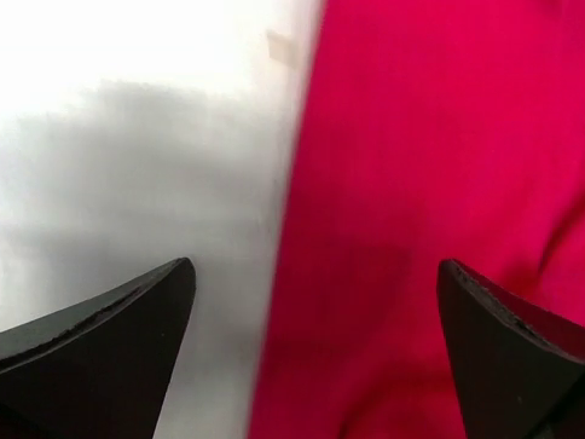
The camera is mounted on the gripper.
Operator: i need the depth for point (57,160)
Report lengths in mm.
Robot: Point (57,160) sits about 143 mm away.
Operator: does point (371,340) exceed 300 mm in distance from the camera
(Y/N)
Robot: N
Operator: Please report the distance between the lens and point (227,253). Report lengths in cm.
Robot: Somewhere near 16.3 cm.
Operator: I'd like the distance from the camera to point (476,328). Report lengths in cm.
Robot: About 10.7 cm from the camera.
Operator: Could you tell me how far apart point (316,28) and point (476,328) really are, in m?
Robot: Close to 0.108 m.
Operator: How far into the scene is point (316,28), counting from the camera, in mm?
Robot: Close to 158 mm.
